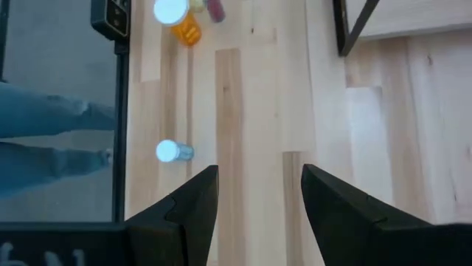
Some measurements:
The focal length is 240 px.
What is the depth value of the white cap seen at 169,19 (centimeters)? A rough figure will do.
Somewhere near 30 cm.
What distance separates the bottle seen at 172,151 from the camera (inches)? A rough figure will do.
Estimated at 11 in.
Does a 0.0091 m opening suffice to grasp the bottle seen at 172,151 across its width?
No.
